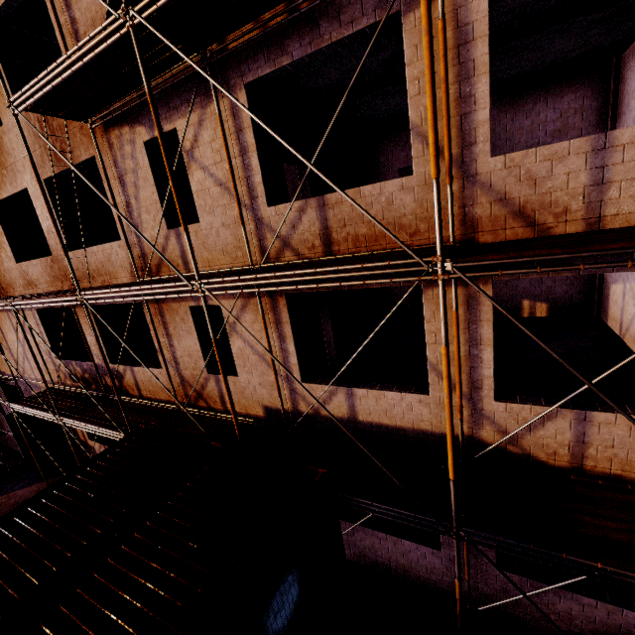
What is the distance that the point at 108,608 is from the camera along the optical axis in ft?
11.9

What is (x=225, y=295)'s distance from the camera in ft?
25.5

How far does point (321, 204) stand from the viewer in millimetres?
5953

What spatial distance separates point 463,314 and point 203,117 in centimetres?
639

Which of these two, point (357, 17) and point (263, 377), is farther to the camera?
point (263, 377)

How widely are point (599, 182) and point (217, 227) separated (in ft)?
22.0

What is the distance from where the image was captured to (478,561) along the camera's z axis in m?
6.85

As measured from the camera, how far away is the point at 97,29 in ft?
16.0

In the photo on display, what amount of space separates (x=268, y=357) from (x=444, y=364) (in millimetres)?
4709

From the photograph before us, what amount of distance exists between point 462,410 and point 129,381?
1069 cm

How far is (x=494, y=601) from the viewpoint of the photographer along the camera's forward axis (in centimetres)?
699

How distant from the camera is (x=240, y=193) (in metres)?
6.68

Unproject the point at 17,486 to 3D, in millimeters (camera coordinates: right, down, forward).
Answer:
(-13212, 7447, 13977)

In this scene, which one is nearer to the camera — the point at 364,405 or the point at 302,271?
the point at 302,271

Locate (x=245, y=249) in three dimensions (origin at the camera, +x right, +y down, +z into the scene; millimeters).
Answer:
(-1603, -1514, 7074)

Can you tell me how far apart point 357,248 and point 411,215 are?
1096mm

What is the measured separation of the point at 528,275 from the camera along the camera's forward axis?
4.82m

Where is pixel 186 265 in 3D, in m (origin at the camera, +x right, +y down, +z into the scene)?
(-3.34, -1.33, 8.08)

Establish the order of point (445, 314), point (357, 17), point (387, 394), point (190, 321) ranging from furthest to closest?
1. point (190, 321)
2. point (387, 394)
3. point (357, 17)
4. point (445, 314)

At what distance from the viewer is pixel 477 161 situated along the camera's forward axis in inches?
184

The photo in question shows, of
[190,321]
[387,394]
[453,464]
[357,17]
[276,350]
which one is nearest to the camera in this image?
[453,464]

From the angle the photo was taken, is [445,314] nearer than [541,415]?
Yes

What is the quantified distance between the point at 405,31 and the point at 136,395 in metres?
12.2
